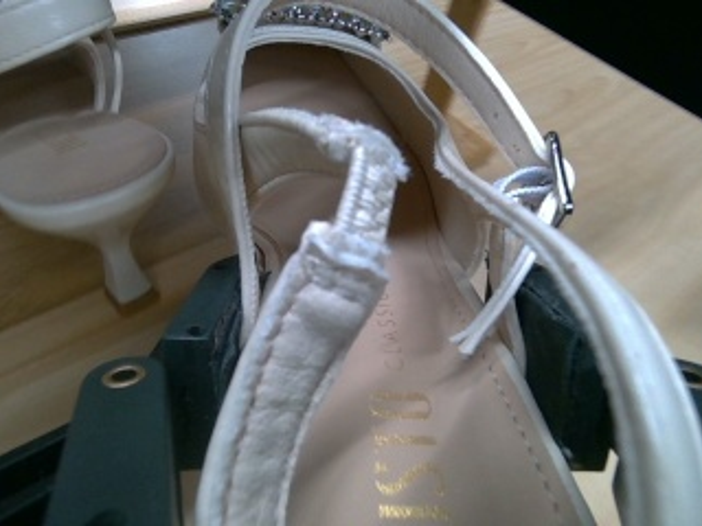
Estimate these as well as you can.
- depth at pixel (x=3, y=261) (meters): 0.190
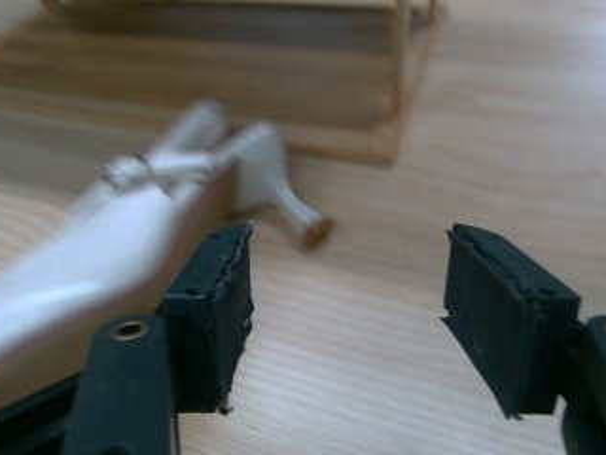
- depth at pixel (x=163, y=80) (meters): 0.372
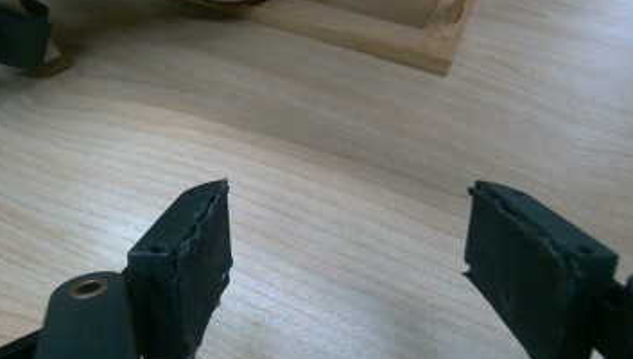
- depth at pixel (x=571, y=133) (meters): 0.181
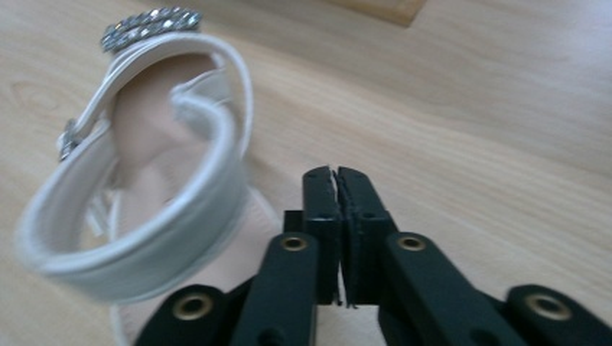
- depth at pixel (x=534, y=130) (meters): 0.196
